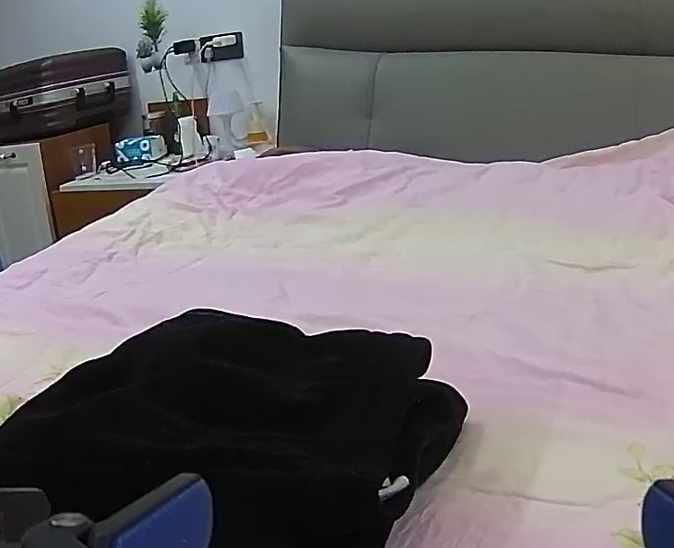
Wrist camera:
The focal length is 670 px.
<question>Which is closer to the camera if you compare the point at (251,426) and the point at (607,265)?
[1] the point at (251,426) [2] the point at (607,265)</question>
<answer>[1]</answer>
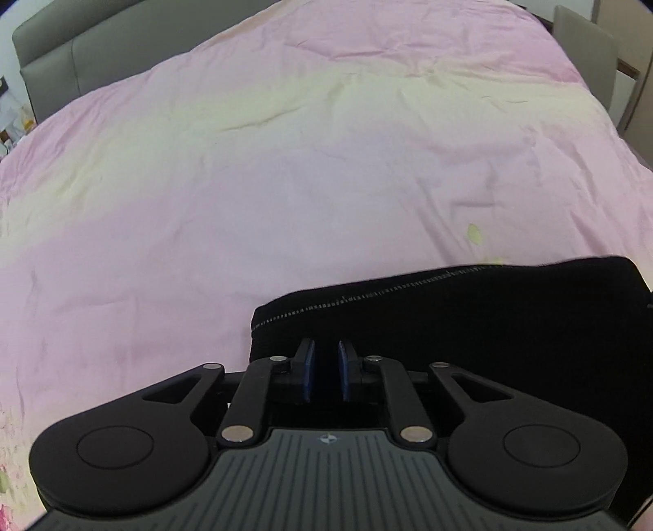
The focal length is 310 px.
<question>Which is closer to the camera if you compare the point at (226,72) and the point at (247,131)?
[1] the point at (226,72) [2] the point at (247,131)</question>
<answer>[2]</answer>
